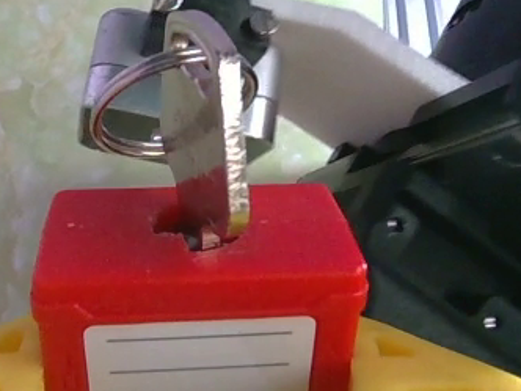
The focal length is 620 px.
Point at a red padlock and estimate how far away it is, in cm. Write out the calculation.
Location: (198, 365)
Edges: (41, 340), (353, 340)
Apparent size = 353 - 41 = 312 px
True size ≈ 3.6 cm
Depth = focal length × true size / apparent size = 620 × 3.6 / 312 = 7.2 cm
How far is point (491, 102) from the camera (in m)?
0.104
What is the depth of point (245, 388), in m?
0.072
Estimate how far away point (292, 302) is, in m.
0.069
